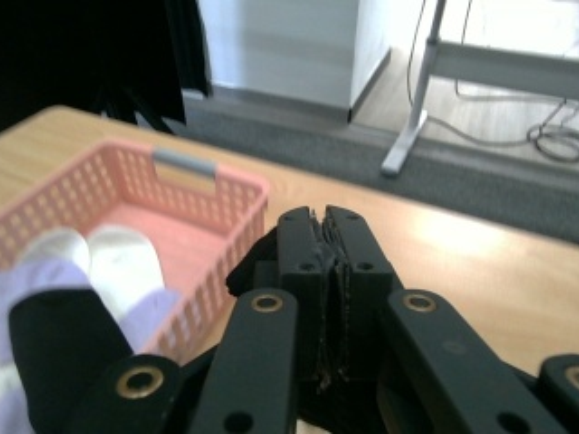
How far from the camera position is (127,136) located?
584 millimetres

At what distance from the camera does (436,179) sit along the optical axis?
1.480 meters

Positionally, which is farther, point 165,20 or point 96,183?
point 165,20

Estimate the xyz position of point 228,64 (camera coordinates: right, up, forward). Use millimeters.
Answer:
(-286, 722, 1850)

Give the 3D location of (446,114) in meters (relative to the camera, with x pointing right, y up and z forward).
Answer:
(0.722, 0.472, 1.818)

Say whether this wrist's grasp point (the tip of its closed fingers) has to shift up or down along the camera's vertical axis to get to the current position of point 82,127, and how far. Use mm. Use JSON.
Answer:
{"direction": "up", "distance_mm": 146}

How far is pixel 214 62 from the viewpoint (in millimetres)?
1880

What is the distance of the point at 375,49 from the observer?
1870 millimetres

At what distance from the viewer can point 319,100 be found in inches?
69.21

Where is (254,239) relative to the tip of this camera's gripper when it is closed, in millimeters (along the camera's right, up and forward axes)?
(-40, -15, 255)

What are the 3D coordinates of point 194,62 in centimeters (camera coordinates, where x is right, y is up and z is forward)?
(-45.9, 75.0, 189.2)

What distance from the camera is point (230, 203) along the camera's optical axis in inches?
15.69

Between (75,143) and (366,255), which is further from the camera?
(75,143)

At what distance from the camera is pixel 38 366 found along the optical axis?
0.301m

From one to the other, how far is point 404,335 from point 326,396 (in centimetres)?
3.2

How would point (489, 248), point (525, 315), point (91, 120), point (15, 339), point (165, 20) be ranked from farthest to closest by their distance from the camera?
1. point (165, 20)
2. point (91, 120)
3. point (489, 248)
4. point (525, 315)
5. point (15, 339)

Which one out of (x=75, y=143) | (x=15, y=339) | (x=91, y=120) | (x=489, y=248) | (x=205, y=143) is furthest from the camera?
(x=205, y=143)

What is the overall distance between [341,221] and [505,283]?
35.0 centimetres

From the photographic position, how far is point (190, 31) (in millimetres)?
1786

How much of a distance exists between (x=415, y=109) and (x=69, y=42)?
1359 mm

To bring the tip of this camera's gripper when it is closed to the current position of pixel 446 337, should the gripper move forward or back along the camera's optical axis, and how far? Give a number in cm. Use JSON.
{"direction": "back", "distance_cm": 5.1}

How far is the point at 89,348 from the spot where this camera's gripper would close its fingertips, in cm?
27.5

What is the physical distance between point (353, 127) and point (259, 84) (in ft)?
1.612

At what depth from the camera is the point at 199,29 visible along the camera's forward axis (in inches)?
69.87

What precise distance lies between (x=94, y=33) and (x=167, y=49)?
0.255 meters

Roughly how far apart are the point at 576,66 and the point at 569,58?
3.3 centimetres

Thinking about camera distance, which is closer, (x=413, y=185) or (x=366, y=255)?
(x=366, y=255)
